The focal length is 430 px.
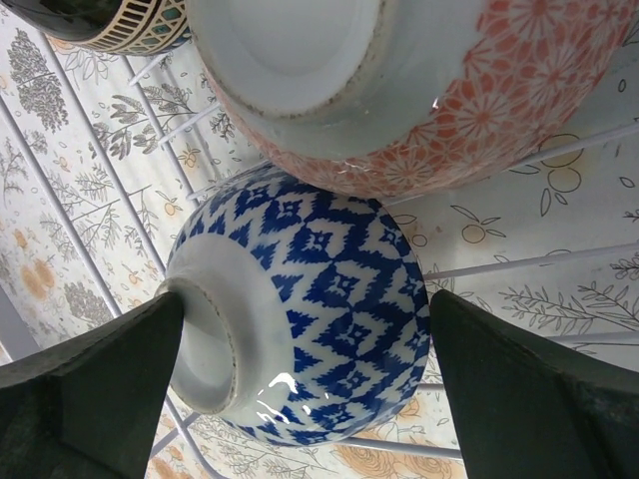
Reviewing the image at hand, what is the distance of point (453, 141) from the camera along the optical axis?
0.306 feet

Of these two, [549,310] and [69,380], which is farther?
[549,310]

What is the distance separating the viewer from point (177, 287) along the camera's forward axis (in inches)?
5.43

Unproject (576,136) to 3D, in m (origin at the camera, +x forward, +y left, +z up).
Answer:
(0.139, -0.082, 0.033)

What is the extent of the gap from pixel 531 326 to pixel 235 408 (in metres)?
0.119

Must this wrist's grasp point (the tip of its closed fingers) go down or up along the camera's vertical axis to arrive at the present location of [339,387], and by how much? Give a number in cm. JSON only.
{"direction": "down", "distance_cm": 2.5}

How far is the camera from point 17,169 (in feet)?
1.125

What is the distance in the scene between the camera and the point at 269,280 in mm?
129

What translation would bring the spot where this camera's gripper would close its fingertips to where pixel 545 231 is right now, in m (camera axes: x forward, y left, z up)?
(0.007, -0.086, 0.023)

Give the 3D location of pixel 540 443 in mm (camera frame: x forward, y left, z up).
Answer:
(78, -40, -37)

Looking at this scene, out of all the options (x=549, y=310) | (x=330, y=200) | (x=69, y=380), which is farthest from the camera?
(x=549, y=310)

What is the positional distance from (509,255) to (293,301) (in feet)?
0.295

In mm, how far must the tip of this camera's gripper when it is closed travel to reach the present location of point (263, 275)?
25

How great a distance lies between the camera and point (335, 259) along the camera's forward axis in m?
0.130

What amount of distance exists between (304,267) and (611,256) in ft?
0.346

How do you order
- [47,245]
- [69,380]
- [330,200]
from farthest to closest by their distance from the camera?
[47,245]
[330,200]
[69,380]

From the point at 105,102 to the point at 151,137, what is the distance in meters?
0.040

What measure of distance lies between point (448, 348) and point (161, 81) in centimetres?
19.0

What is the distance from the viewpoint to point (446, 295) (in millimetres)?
133

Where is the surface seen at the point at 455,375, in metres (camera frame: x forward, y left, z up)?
(0.123, -0.039, -0.039)

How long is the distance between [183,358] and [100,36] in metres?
0.112

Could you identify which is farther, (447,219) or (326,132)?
(447,219)

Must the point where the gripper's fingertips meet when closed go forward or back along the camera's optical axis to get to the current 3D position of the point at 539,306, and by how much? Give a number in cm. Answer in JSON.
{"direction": "forward", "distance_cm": 1.9}

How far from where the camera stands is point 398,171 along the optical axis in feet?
0.336

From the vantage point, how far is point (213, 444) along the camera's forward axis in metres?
0.360

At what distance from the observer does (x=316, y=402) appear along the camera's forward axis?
0.133 metres

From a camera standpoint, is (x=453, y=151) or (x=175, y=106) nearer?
(x=453, y=151)
